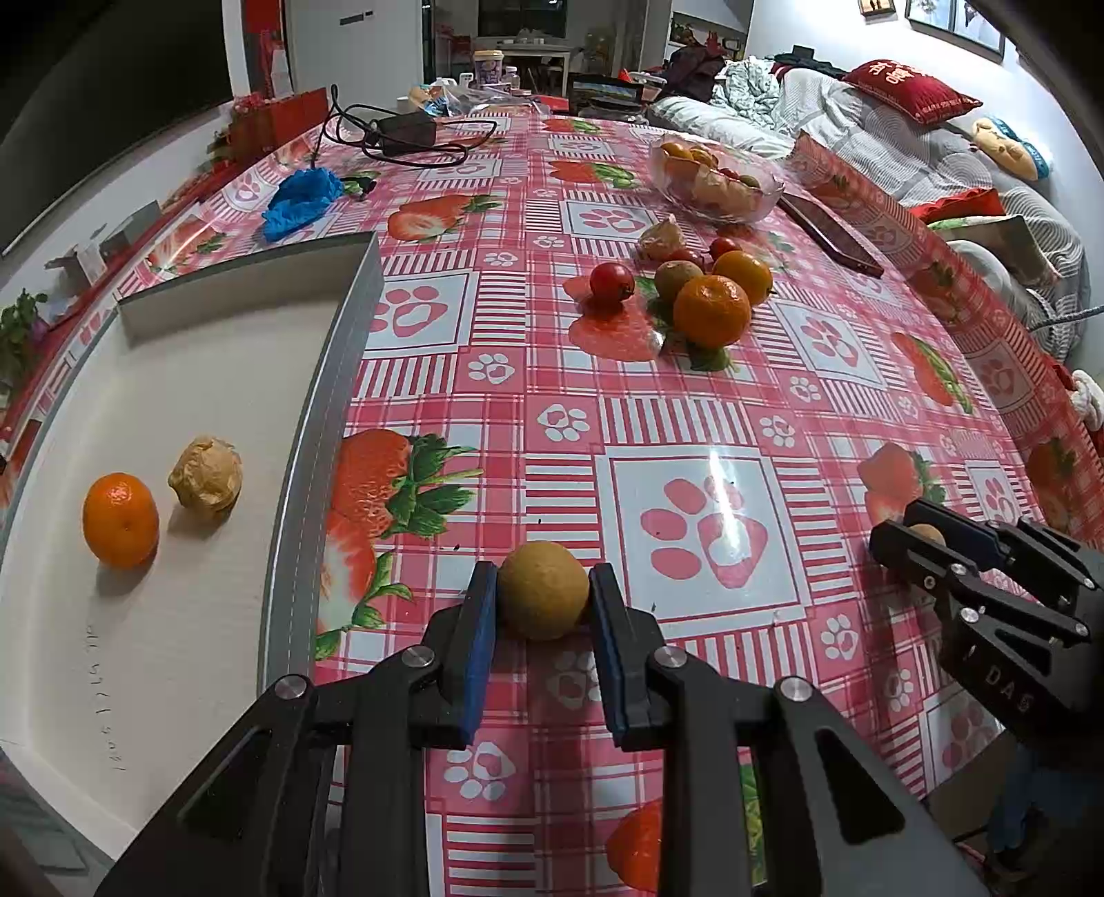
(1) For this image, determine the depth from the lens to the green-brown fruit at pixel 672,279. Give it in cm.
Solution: 19.4 cm
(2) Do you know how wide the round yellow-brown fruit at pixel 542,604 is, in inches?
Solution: 0.9 in
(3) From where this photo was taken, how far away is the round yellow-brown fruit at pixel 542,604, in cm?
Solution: 10.2 cm
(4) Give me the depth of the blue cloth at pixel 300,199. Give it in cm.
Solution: 27.4 cm
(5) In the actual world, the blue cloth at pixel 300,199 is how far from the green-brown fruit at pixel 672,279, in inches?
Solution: 12.8 in
